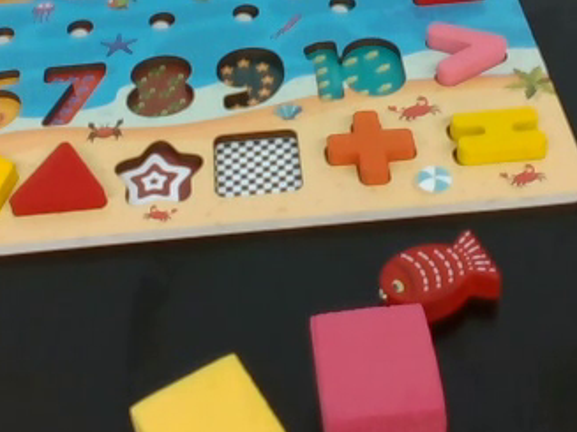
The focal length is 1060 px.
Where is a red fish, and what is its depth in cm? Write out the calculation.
Pixel: (438, 275)
Edge pixels: (384, 300), (491, 260)
Apparent size = √((491 − 384)² + (300 − 260)²) = 114 px
Real size ≈ 4.5 cm
Depth = focal length × real size ÷ apparent size = 1060 × 4.5 ÷ 114 = 41.8 cm
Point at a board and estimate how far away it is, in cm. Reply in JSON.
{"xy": [521, 171], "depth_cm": 44.8}
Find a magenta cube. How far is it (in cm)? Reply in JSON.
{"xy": [380, 390], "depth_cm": 33.7}
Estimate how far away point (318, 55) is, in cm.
51.2
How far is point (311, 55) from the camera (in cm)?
51.4
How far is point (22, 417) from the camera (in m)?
0.380
